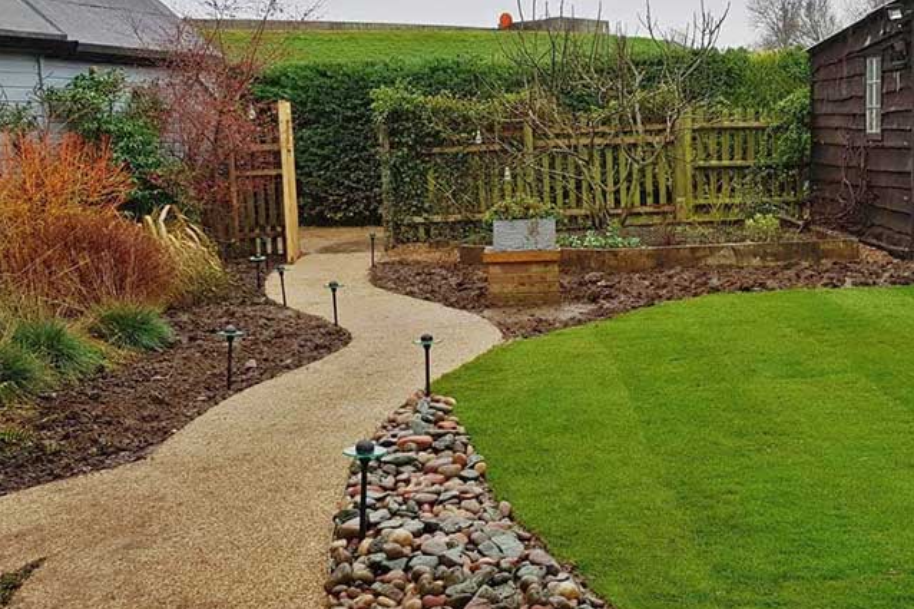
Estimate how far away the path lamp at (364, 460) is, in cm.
372.1
